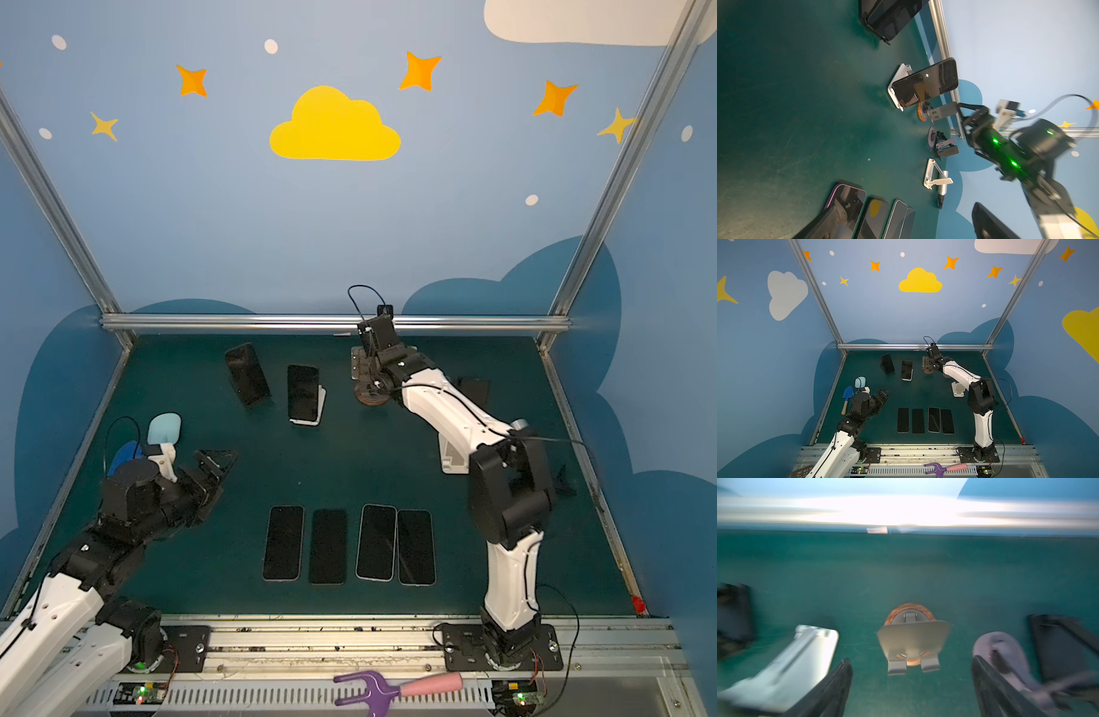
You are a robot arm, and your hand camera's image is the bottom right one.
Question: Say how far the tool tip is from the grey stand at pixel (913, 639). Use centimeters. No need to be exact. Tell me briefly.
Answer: Close to 4 centimeters.

